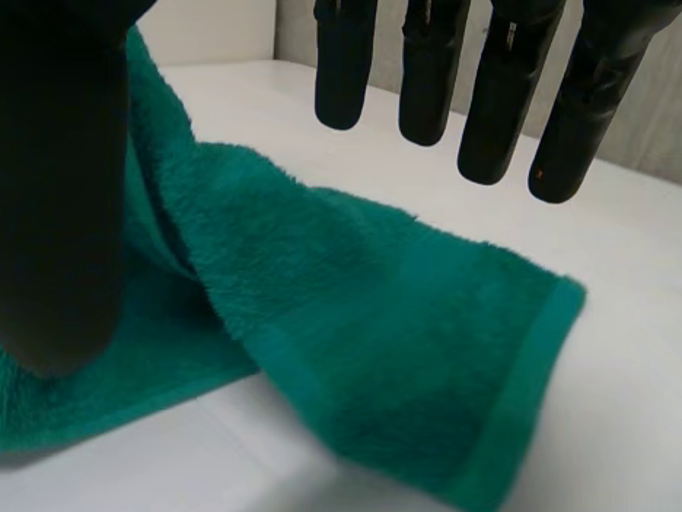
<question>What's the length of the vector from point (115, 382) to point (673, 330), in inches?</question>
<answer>11.6</answer>
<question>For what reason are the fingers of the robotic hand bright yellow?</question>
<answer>They are black, not yellow.</answer>
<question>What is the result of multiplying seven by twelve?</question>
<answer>Seven multiplied by twelve equals eighty-four.</answer>
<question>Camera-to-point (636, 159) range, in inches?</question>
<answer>23.8</answer>
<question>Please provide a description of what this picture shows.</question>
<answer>A crumpled green towel lies on a white surface, with the black fingers of a robotic hand visible above it and to the left.</answer>
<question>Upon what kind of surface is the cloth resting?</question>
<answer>A flat white surface.</answer>
